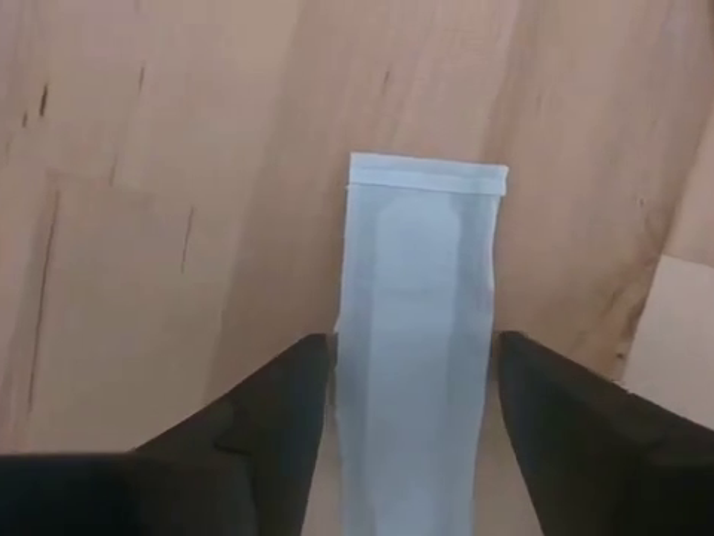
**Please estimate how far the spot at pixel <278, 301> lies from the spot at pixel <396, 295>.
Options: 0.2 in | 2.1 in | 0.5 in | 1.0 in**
1.0 in

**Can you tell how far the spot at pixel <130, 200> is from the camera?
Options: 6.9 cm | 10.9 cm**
10.9 cm

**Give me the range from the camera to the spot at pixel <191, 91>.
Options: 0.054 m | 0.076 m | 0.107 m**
0.107 m

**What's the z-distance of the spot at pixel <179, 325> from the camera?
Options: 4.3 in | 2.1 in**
4.3 in

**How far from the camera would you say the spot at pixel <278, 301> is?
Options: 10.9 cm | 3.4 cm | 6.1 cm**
10.9 cm

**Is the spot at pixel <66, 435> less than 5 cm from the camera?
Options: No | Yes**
No

